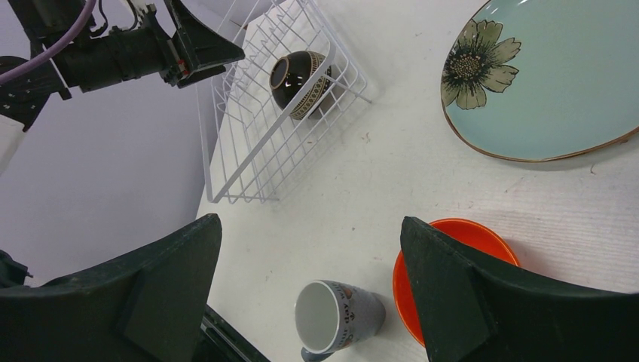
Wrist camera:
<question>Quick check: fingertips to the orange-red bowl at pixel (x=464, y=230), along the approach axis, how far?</question>
<answer>6.4 cm</answer>
<question>do i go right to grab the orange-red bowl at pixel (x=464, y=230)?</question>
<answer>yes</answer>
